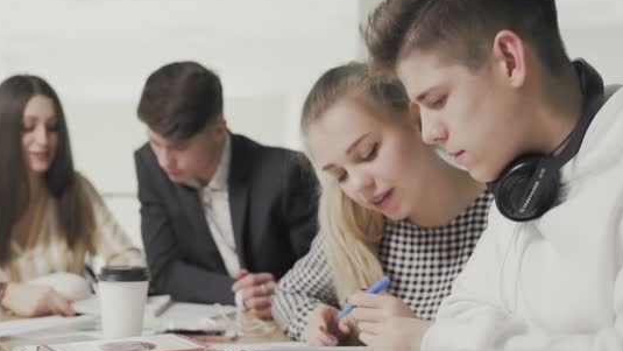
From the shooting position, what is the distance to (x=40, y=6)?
15.1 ft

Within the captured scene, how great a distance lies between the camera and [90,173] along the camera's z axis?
479 centimetres

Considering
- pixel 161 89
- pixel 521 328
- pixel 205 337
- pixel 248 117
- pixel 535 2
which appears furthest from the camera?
pixel 248 117

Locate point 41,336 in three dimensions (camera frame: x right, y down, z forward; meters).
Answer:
(-0.52, 0.31, 1.42)

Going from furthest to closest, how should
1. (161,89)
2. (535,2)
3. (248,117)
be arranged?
(248,117), (161,89), (535,2)

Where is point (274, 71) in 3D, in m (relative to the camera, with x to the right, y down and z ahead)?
(-0.24, -0.66, 4.77)

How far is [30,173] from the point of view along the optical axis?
2.28 metres

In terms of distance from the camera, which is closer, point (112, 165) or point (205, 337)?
point (205, 337)

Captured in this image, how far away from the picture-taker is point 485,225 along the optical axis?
5.08 feet

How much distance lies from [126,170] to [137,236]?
1.46ft

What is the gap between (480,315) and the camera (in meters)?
0.88

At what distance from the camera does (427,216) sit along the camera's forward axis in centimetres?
158

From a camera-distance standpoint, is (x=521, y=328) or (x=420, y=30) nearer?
(x=521, y=328)

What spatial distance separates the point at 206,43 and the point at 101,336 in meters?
3.70

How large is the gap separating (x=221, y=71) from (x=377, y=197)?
3.45 metres

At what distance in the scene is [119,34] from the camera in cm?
484

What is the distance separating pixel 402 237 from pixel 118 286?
616mm

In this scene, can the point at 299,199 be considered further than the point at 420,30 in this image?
Yes

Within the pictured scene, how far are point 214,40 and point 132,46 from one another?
0.54m

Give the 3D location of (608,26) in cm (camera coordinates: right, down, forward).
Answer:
(86, -43, 216)

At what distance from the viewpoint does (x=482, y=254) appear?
113cm

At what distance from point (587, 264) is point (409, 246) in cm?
74

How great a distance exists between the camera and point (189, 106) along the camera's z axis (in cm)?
216
